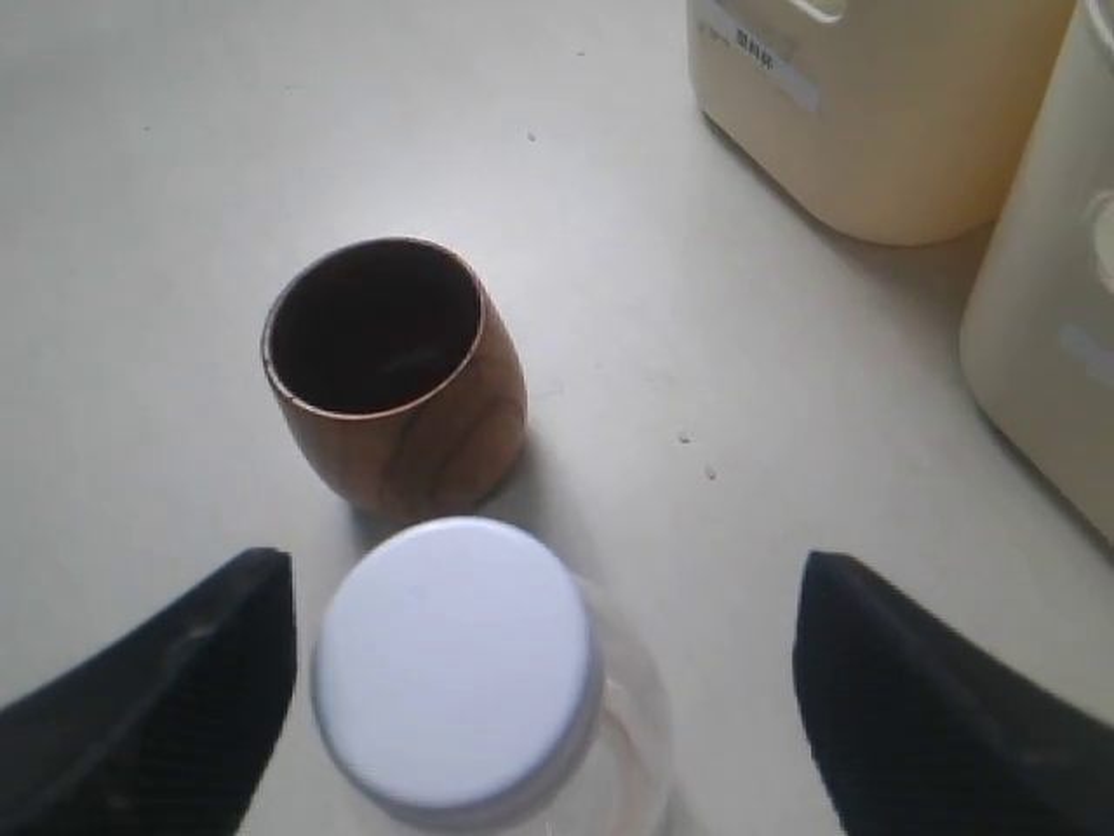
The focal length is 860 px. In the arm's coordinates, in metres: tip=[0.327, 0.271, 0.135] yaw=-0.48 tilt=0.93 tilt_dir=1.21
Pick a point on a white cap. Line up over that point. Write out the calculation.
White cap: pixel (456, 660)
Where the gripper would land: (551, 610)
Error right in the picture: about -0.012 m
Error up in the picture: about -0.007 m
Picture right, in the arm's axes = (cos(yaw), sin(yaw)) = (cos(-0.48), sin(-0.48)) = (0.887, -0.462)
Picture up, in the arm's axes = (-sin(yaw), cos(yaw)) = (0.462, 0.887)
Move = error right * picture right + error up * picture up = -0.012 * (0.887, -0.462) + (-0.007) * (0.462, 0.887) = (-0.014, -0.001) m
New position = tip + move = (0.327, 0.271) + (-0.014, -0.001) = (0.313, 0.270) m
Distance to move = sqrt((-0.014)^2 + (-0.001)^2) = 0.014 m
Already lined up (within 0.02 m)? 0.014 < 0.02, so yes
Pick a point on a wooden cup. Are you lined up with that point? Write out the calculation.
Wooden cup: pixel (397, 375)
Where the gripper would land: (551, 610)
Error right in the picture: about -0.070 m
Error up in the picture: about 0.122 m
Picture right, in the arm's axes = (cos(yaw), sin(yaw)) = (cos(-0.48), sin(-0.48)) = (0.887, -0.462)
Picture up, in the arm's axes = (-sin(yaw), cos(yaw)) = (0.462, 0.887)
Move = error right * picture right + error up * picture up = -0.070 * (0.887, -0.462) + 0.122 * (0.462, 0.887) = (-0.006, 0.141) m
New position = tip + move = (0.327, 0.271) + (-0.006, 0.141) = (0.321, 0.412) m
Distance to move = sqrt((-0.006)^2 + 0.141^2) = 0.141 m
Lined up (within 0.02 m)? 0.141 >= 0.02, so no
